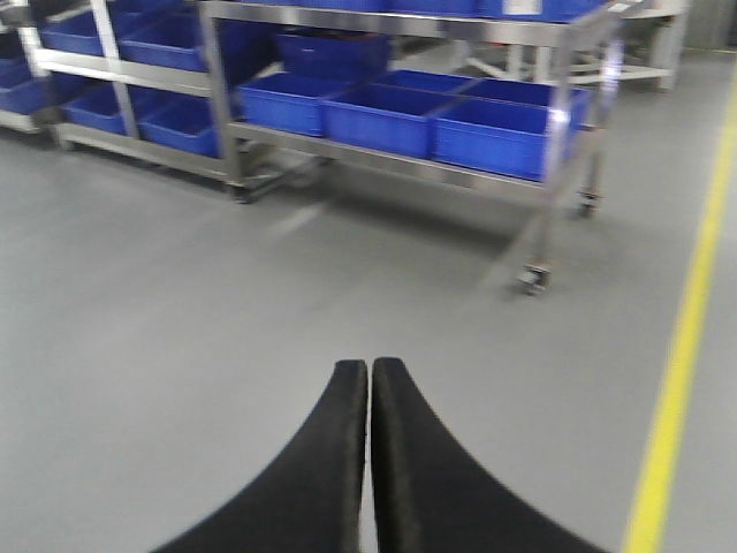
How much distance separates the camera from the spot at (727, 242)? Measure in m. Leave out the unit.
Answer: 2.33
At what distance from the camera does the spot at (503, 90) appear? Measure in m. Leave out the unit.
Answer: 2.36
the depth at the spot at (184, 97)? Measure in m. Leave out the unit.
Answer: 2.93
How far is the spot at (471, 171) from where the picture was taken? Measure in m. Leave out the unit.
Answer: 2.01
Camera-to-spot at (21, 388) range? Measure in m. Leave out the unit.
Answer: 1.65
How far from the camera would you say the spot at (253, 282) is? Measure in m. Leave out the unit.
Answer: 2.12
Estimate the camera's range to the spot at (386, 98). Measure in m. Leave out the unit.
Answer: 1.95
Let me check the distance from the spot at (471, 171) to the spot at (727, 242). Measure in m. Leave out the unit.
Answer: 1.17
